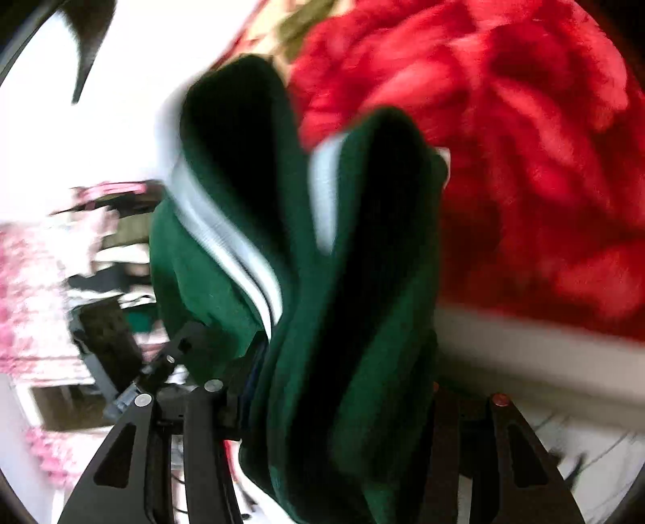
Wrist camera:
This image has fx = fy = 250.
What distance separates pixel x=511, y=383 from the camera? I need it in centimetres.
around 13.7 centimeters

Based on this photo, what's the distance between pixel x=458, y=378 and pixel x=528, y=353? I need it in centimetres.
around 6.4 centimeters

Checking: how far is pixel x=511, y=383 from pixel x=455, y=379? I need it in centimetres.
around 5.0 centimeters

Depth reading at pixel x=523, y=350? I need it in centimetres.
around 13.5 centimeters

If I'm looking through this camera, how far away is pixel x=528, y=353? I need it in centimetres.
around 13.0 centimeters

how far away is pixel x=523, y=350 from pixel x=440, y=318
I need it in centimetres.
around 7.8 centimeters

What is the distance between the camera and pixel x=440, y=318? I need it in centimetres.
around 18.7 centimeters

